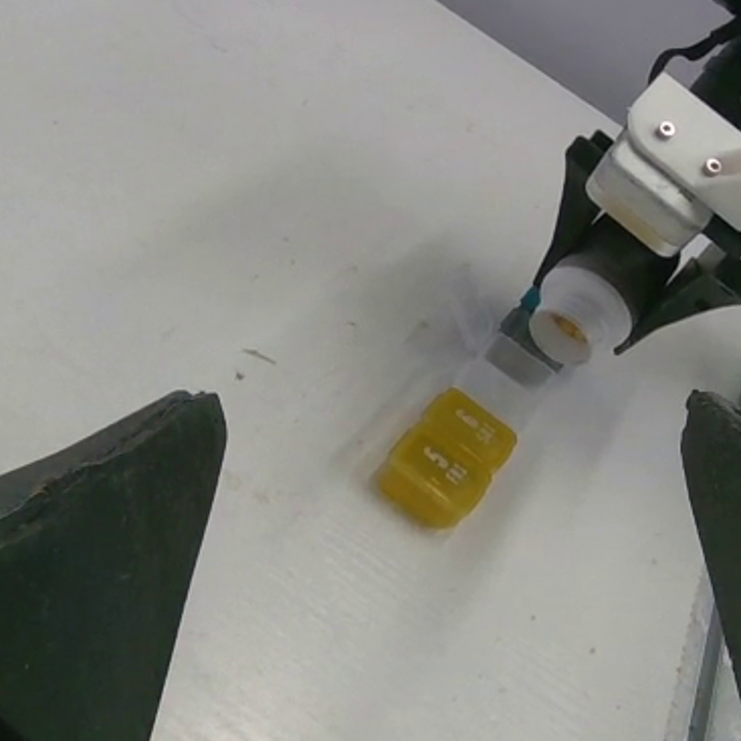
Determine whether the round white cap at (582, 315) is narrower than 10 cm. yes
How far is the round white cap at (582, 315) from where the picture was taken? 37 cm
